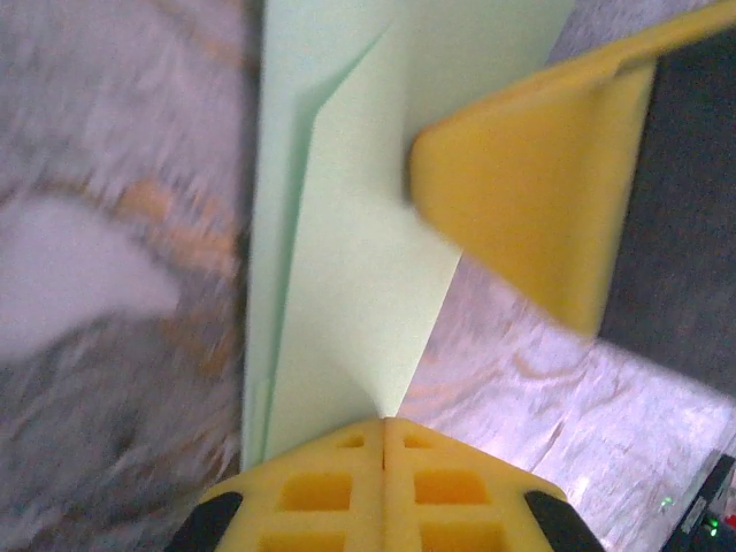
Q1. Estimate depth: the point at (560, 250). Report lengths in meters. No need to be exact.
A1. Depth: 0.06 metres.

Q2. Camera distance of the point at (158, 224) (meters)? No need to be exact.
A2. Roughly 0.06 metres.

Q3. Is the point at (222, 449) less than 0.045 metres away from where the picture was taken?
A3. no

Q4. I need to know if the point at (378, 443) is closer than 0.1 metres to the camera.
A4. yes

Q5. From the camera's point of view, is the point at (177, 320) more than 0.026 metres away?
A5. yes

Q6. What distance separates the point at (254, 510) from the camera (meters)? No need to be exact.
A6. Roughly 0.06 metres.

